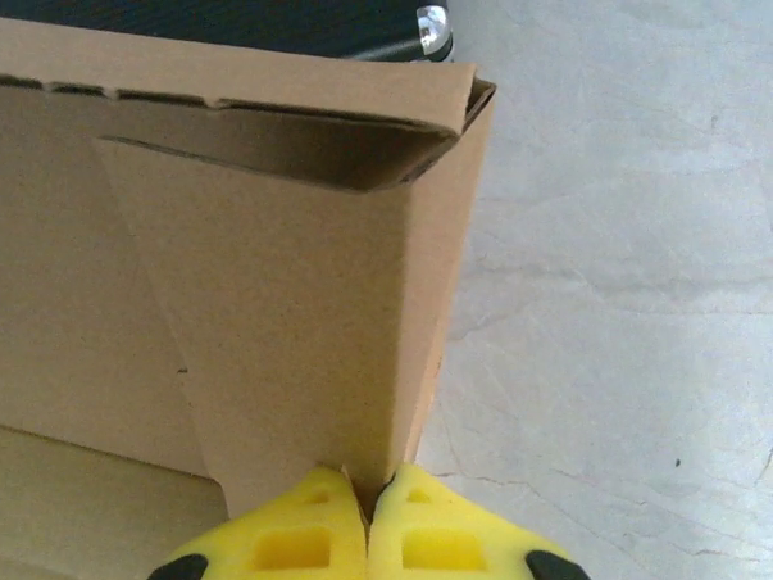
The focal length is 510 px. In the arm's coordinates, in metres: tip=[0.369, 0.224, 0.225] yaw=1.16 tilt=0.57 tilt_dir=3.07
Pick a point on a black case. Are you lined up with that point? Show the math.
Black case: at (395, 31)
Spot straight below the gripper: (440, 394)
Gap right in the image ≈ -0.011 m
Gap up in the image ≈ 0.181 m
Image right, in the arm's axes = (cos(yaw), sin(yaw)) = (cos(1.16), sin(1.16)) = (0.399, 0.917)
Image up, in the arm's axes = (-sin(yaw), cos(yaw)) = (-0.917, 0.399)
Move = gap right · image right + gap up · image up = -0.011 · (0.399, 0.917) + 0.181 · (-0.917, 0.399) = (-0.170, 0.062) m
Goal = tip + move = (0.369, 0.224) + (-0.170, 0.062) = (0.199, 0.286) m
Length of the move = √((-0.170)² + 0.062²) = 0.181 m
Lined up (within 0.02 m)? 0.181 ≥ 0.02, so no
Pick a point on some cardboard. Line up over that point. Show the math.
Cardboard: at (207, 236)
Spot straight below the gripper: (440, 394)
Gap right in the image ≈ -0.015 m
Gap up in the image ≈ 0.044 m
Image right, in the arm's axes = (cos(yaw), sin(yaw)) = (cos(1.16), sin(1.16)) = (0.399, 0.917)
Image up, in the arm's axes = (-sin(yaw), cos(yaw)) = (-0.917, 0.399)
Move = gap right · image right + gap up · image up = -0.015 · (0.399, 0.917) + 0.044 · (-0.917, 0.399) = (-0.046, 0.004) m
Goal = tip + move = (0.369, 0.224) + (-0.046, 0.004) = (0.323, 0.228) m
Length of the move = √((-0.046)² + 0.004²) = 0.046 m
Lined up before the move (within 0.02 m)? 0.046 ≥ 0.02, so no
